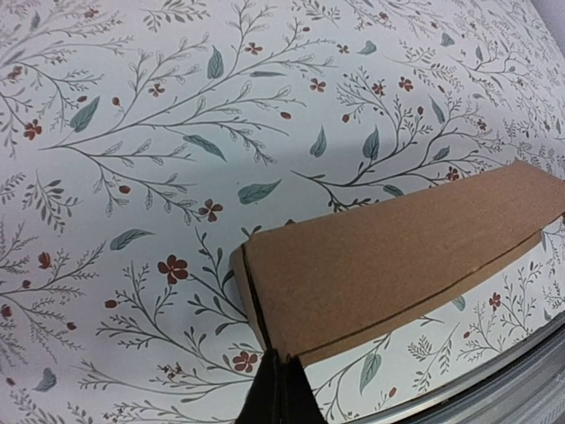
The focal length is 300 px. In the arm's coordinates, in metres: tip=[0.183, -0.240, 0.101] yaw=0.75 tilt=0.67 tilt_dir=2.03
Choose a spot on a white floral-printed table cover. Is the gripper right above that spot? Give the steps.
White floral-printed table cover: pixel (173, 128)
Spot straight below the gripper: (280, 363)
Gap right in the image ≈ -0.056 m
Gap up in the image ≈ 0.129 m
Image right, in the arm's axes = (cos(yaw), sin(yaw)) = (cos(0.75), sin(0.75)) = (0.732, 0.682)
Image up, in the arm's axes = (-sin(yaw), cos(yaw)) = (-0.682, 0.732)
Move = gap right × image right + gap up × image up = -0.056 × (0.732, 0.682) + 0.129 × (-0.682, 0.732) = (-0.129, 0.056) m
New position = tip + move = (0.183, -0.240) + (-0.129, 0.056) = (0.054, -0.184) m
Distance to move = √((-0.129)² + 0.056²) = 0.141 m
Lined up (within 0.02 m)? 0.141 ≥ 0.02, so no
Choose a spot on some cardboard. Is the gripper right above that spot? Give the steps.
Cardboard: pixel (328, 283)
Spot straight below the gripper: (280, 363)
Gap right in the image ≈ 0.020 m
Gap up in the image ≈ 0.028 m
Image right, in the arm's axes = (cos(yaw), sin(yaw)) = (cos(0.75), sin(0.75)) = (0.732, 0.682)
Image up, in the arm's axes = (-sin(yaw), cos(yaw)) = (-0.682, 0.732)
Move = gap right × image right + gap up × image up = 0.020 × (0.732, 0.682) + 0.028 × (-0.682, 0.732) = (-0.004, 0.034) m
New position = tip + move = (0.183, -0.240) + (-0.004, 0.034) = (0.179, -0.206) m
Distance to move = √((-0.004)² + 0.034²) = 0.034 m
Lined up (within 0.02 m)? 0.034 ≥ 0.02, so no
